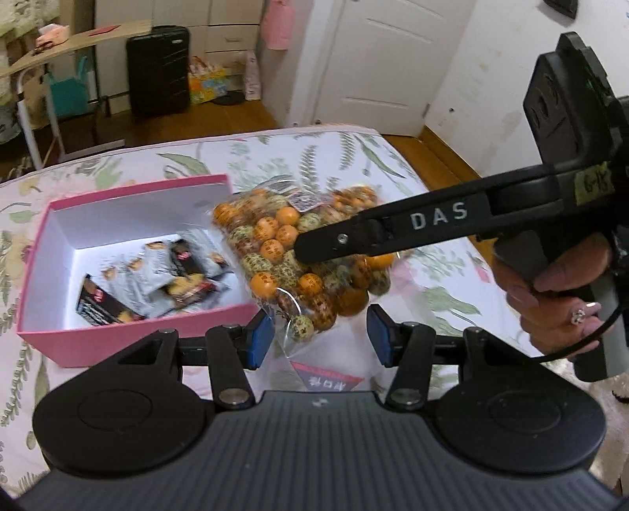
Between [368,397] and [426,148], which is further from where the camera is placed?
[426,148]

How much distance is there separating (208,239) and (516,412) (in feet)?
1.49

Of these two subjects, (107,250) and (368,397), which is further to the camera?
(107,250)

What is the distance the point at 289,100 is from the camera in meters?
1.51

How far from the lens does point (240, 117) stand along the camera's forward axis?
1.64 meters

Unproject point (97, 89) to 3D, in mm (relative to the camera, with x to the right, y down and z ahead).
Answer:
(-1188, -845, 1090)

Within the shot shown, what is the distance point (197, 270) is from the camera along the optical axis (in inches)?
15.04

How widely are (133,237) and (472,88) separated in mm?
1950

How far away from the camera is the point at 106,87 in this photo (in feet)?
3.93

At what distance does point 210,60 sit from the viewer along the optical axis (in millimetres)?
1570

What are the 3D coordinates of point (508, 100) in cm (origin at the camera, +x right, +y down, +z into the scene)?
(112.4, -84.8, 129.2)

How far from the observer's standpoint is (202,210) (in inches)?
16.57

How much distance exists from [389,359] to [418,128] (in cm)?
218.7

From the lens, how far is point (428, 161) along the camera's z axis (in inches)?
72.01

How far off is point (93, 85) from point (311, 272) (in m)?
1.80

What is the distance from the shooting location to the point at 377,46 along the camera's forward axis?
4.474ft

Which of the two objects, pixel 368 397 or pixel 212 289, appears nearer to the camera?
pixel 368 397

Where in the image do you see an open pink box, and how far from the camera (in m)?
[138,189], 0.351 m
